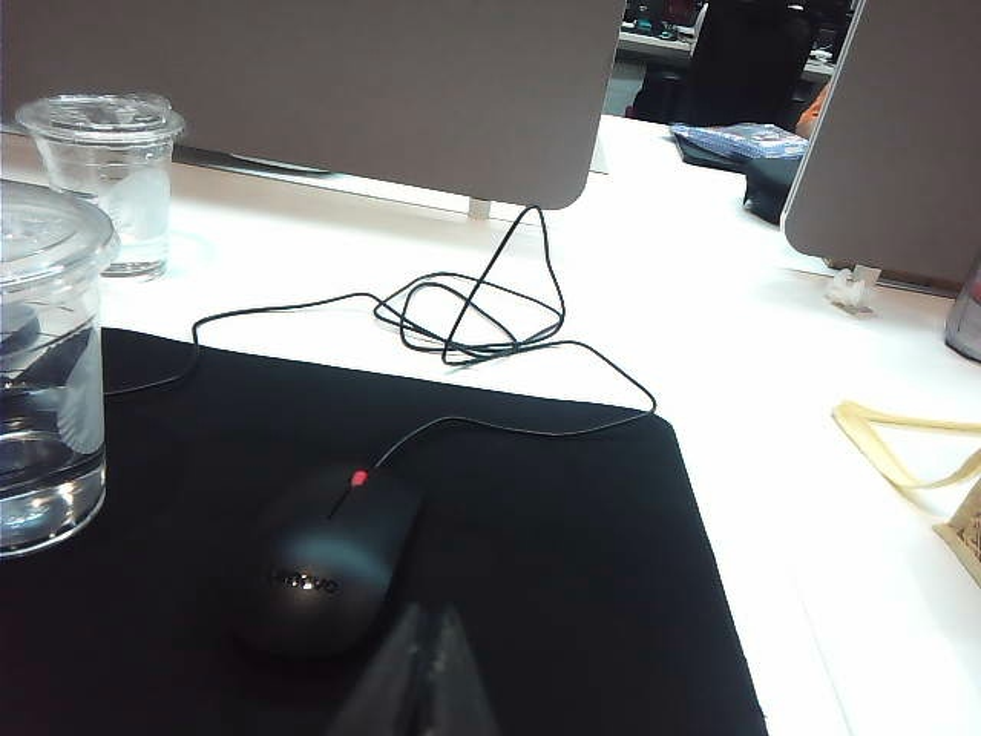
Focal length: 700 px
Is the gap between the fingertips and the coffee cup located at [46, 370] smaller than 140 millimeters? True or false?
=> False.
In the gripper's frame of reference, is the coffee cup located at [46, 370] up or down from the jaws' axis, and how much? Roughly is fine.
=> Down 5 centimeters.
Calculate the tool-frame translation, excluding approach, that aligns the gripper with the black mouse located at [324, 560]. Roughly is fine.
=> Left 6 centimeters; down 11 centimeters.
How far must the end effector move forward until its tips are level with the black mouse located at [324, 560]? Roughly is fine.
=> 12 centimeters.
